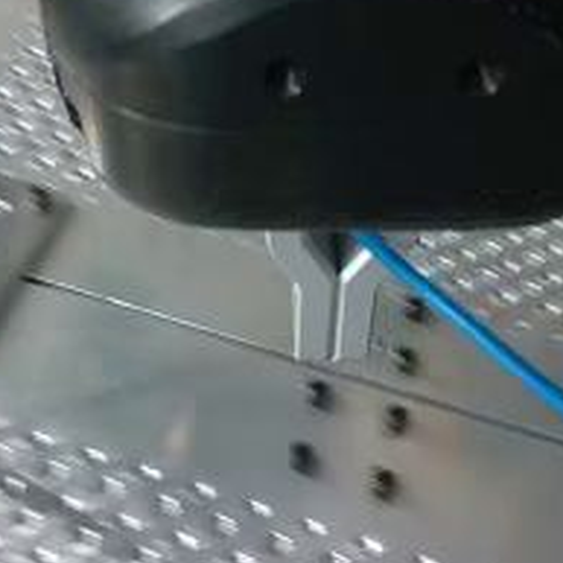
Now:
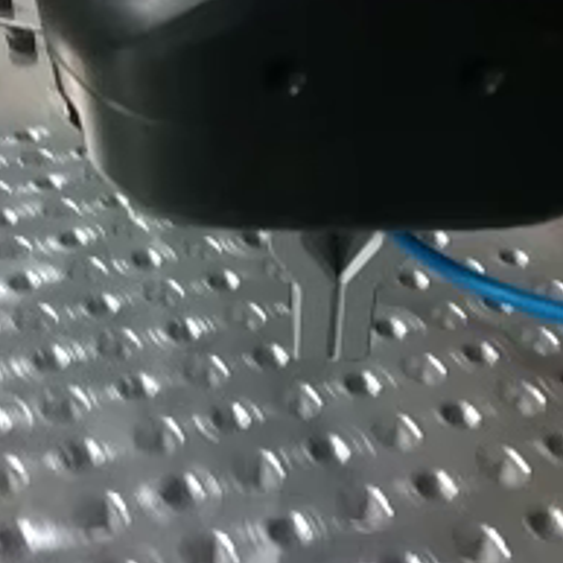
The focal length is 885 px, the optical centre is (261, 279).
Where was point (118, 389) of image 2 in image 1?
out of view
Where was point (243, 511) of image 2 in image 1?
out of view
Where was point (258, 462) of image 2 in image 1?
out of view
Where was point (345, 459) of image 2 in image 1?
out of view
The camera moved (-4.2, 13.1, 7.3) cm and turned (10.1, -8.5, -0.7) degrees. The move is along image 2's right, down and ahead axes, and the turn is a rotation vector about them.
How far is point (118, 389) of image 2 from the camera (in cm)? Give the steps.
Match in image 1: out of view, so can't triangulate
Depth ≈ 17.3 cm
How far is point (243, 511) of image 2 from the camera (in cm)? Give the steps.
Match in image 1: out of view, so can't triangulate
Depth ≈ 15.0 cm
